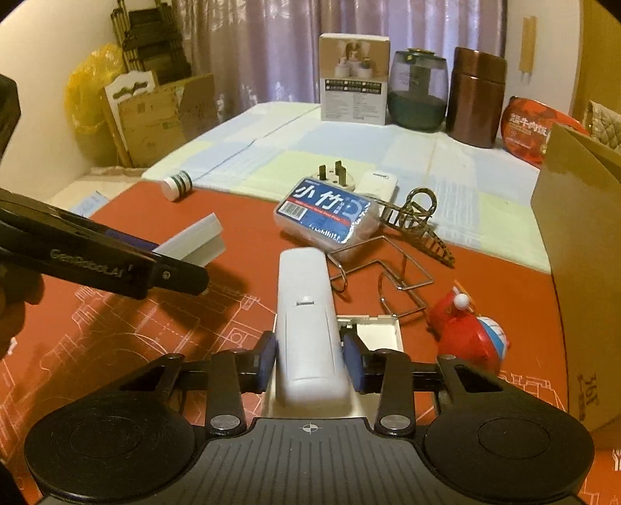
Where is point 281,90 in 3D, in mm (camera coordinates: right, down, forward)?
(-157, -999, 1403)

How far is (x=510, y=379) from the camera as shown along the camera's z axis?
159mm

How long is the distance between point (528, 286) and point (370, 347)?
173 mm

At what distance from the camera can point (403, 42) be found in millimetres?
994

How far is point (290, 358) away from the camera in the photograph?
0.437ft

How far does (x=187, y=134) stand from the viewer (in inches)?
39.67

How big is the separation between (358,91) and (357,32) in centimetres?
96.3

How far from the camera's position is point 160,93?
88.6cm

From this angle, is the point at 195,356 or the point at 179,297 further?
the point at 179,297

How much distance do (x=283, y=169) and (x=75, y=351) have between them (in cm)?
33.0

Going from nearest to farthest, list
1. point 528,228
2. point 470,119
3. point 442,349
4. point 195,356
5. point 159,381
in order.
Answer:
point 159,381 < point 442,349 < point 195,356 < point 528,228 < point 470,119

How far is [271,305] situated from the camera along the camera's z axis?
0.219 meters

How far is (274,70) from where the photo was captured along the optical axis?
1328 millimetres

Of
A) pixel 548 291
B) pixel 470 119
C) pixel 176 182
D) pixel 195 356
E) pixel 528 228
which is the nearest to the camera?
pixel 195 356

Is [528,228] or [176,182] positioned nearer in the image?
[528,228]

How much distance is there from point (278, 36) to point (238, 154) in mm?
1283

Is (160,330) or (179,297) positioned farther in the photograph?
(179,297)

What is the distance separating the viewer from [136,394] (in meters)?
0.060

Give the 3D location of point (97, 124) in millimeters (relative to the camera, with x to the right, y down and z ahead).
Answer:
(-1066, -729, 1040)

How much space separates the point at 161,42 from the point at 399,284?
1.999 meters

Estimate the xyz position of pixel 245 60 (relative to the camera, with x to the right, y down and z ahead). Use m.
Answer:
(-0.368, -1.190, 1.321)

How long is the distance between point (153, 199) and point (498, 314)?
16.69 inches

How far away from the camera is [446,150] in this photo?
43.6 centimetres
